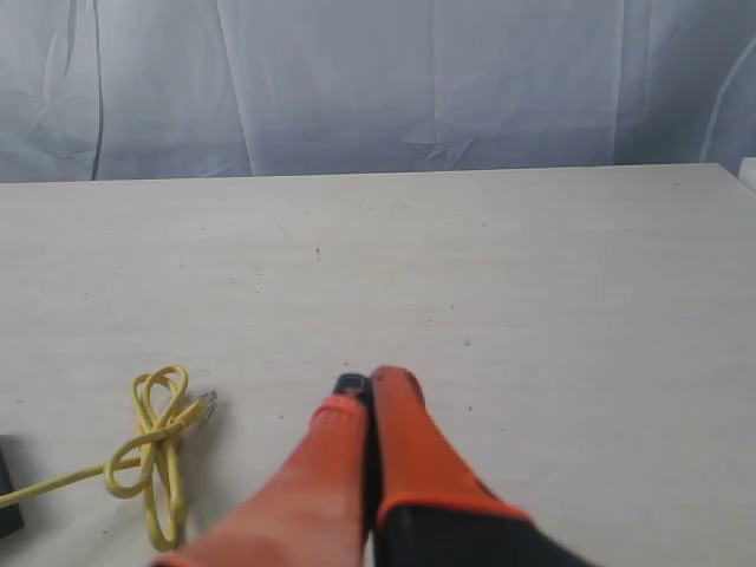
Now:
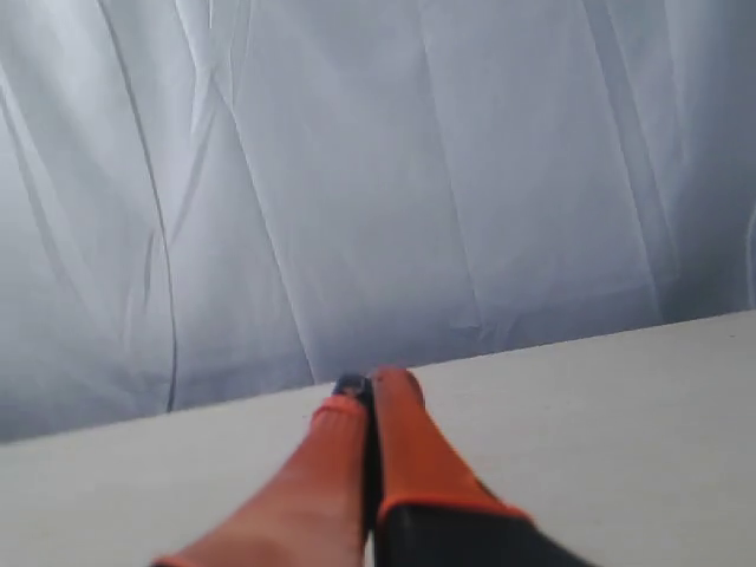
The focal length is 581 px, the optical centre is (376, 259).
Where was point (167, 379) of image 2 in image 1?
[91, 148]
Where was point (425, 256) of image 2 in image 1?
[391, 57]
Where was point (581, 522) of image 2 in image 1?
[500, 330]
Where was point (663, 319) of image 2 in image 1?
[614, 163]
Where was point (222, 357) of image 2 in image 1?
[155, 134]
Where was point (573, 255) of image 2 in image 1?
[545, 82]
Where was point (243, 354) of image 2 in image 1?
[179, 135]
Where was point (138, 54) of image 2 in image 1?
out of view
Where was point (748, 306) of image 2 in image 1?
[699, 159]
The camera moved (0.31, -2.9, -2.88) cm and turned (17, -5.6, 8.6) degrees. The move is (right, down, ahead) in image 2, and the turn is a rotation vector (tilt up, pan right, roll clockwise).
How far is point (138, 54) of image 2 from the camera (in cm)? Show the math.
In image 1: out of view, so can't triangulate
Depth by eye ≈ 70.1 cm
